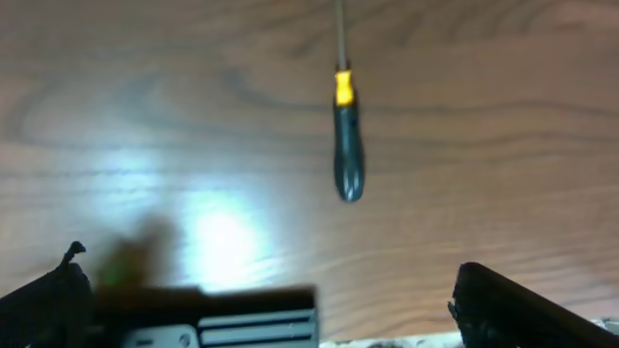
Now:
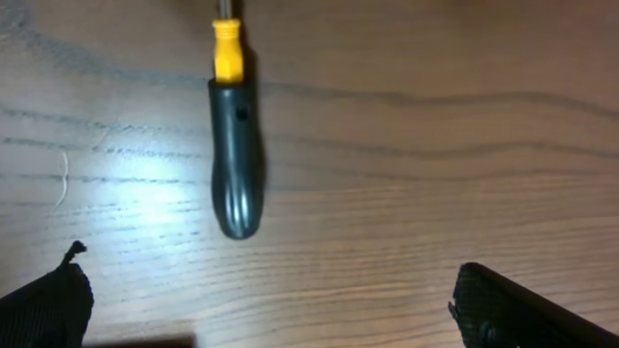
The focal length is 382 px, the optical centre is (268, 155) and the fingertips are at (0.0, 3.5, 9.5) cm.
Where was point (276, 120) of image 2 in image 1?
[370, 128]
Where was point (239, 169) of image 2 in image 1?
[352, 157]
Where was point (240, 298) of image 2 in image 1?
[350, 253]
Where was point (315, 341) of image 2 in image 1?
[400, 290]
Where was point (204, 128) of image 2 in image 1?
[327, 135]
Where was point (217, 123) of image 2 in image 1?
[338, 130]
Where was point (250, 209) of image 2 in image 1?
[359, 180]
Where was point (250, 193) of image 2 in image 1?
[359, 171]
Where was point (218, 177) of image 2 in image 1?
[339, 162]
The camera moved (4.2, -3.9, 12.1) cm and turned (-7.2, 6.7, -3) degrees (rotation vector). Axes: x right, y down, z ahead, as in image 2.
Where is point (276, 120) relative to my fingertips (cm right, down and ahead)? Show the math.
In image 1: (370, 128)
Lens distortion: small
Corrected for the turn = (370, 128) rotated by (7.2, -6.7, 3) degrees = (327, 85)
Disparity in x = 327 - 276 = 51 px
Pixels from centre = 327 - 268 = 59 px
Depth = (focal length * move right - pixels from centre * move ahead) / disparity = (382 * 4.2 - 59 * 12.1) / 51 = (1604.4 - 713.9) / 51 = 890.5 / 51 = 17.5 cm
Right of the camera = (x - centre x) * depth / focal length = (276 - 268) * 17.5 / 382 = 0.4 cm
Down from the camera = (y - centre y) * depth / focal length = (120 - 155) * 17.5 / 382 = -1.6 cm
From the fingertips = (right, down, depth) - fingertips = (0.4, -1.6, 17.5) - (0.0, 3.5, 9.5) = (0.4, -5.1, 8.0) cm
Between the fingers? no
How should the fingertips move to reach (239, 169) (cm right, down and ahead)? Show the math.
In image 1: (352, 157)
Lens distortion: small
Corrected for the turn = (352, 157) rotated by (7.2, -6.7, 3) degrees = (308, 112)
Disparity in x = 308 - 239 = 69 px
Pixels from centre = 308 - 268 = 40 px
Depth = (focal length * move right - pixels from centre * move ahead) / disparity = (382 * 4.2 - 40 * 12.1) / 69 = (1604.4 - 484) / 69 = 1120.4 / 69 = 16.2 cm
Right of the camera = (x - centre x) * depth / focal length = (239 - 268) * 16.2 / 382 = -1.2 cm
Down from the camera = (y - centre y) * depth / focal length = (169 - 155) * 16.2 / 382 = 0.6 cm
From the fingertips = (right, down, depth) - fingertips = (-1.2, 0.6, 16.2) - (0.0, 3.5, 9.5) = (-1.2, -2.9, 6.7) cm
Between the fingers? no
